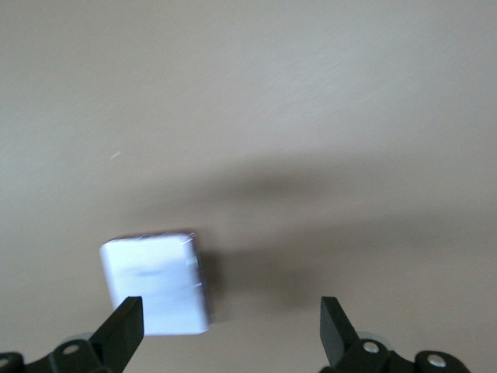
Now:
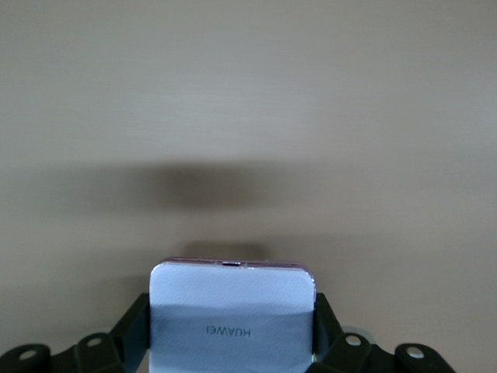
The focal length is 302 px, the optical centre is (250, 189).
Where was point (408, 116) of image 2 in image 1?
out of view
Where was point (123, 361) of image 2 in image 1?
on the gripper
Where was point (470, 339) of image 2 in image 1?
out of view
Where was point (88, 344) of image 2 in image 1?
on the gripper
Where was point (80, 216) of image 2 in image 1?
[404, 53]
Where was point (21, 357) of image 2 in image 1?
on the gripper
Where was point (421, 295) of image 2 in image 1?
out of view
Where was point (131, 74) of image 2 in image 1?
out of view
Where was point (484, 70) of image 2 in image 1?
out of view
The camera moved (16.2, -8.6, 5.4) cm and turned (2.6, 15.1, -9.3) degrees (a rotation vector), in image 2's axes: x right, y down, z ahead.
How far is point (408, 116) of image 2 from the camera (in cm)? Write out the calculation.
Same point in image 1: out of view, so can't triangulate
Depth ≈ 19.2 cm
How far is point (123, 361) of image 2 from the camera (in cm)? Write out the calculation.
Same point in image 1: it moves with the camera, so can't triangulate
Depth ≈ 11.3 cm
